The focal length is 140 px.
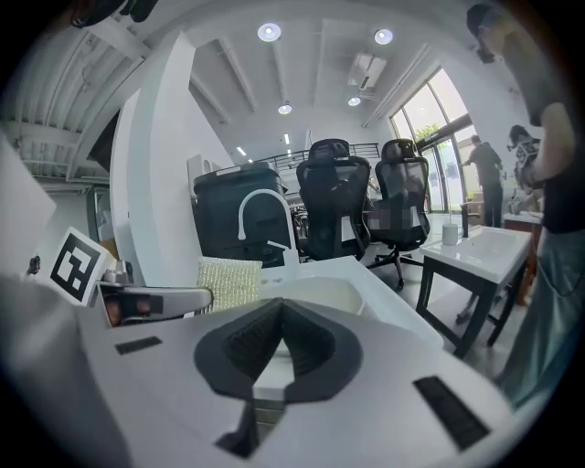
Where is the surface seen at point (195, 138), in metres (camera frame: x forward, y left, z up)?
(1.793, 1.545, 1.586)

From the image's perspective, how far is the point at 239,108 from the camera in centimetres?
416.5

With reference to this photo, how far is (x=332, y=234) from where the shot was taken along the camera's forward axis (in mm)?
865

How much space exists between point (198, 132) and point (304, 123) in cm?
447.1

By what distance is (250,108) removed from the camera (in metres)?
4.22

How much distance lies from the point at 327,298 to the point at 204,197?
765 mm

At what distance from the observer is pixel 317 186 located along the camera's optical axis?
0.79 m

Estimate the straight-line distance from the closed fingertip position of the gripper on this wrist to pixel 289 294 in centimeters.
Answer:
38.3

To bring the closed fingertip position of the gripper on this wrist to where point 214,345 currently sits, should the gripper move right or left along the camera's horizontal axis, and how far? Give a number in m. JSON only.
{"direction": "left", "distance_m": 0.025}

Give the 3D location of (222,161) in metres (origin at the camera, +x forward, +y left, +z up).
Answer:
(2.572, 1.364, 1.511)

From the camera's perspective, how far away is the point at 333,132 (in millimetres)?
4846

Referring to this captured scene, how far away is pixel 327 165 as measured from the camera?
75.0 centimetres

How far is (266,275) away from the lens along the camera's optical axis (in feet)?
1.86

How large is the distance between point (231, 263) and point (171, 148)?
0.71 metres

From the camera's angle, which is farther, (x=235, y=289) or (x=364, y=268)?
(x=364, y=268)

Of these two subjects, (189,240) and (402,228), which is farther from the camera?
(402,228)

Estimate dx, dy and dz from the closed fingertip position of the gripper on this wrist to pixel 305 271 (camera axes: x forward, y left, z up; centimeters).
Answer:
(42.8, -8.0, -9.9)

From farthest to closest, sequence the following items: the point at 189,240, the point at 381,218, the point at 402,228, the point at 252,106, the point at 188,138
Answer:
the point at 252,106, the point at 188,138, the point at 381,218, the point at 402,228, the point at 189,240

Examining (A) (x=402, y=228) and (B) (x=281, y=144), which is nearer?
(A) (x=402, y=228)

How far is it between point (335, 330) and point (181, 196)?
763 millimetres

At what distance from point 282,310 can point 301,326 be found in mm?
22

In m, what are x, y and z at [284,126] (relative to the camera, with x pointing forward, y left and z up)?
(4.735, 0.101, 4.261)

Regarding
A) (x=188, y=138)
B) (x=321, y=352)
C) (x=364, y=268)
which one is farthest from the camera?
(x=188, y=138)

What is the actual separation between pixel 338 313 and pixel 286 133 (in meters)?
6.27

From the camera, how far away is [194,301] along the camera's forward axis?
13.4cm

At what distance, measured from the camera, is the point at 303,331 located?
0.256 ft

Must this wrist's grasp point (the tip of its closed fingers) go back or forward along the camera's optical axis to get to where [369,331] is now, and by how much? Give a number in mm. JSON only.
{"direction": "back", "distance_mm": 51}
